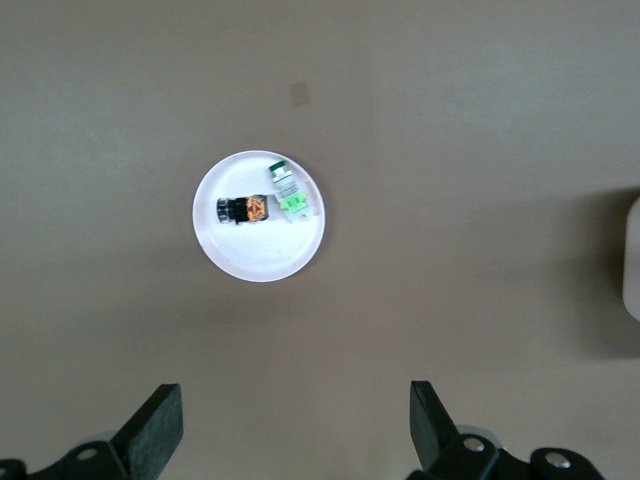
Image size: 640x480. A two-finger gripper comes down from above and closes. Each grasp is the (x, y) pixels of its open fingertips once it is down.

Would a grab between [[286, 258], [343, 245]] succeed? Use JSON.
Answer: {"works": false, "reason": "slips"}

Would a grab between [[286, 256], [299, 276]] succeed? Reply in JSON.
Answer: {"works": true}

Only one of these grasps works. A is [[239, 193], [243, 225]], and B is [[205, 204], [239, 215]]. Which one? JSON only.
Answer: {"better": "A", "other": "finger_hits_object"}

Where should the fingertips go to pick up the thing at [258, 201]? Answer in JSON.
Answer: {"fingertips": [[242, 189], [247, 228]]}

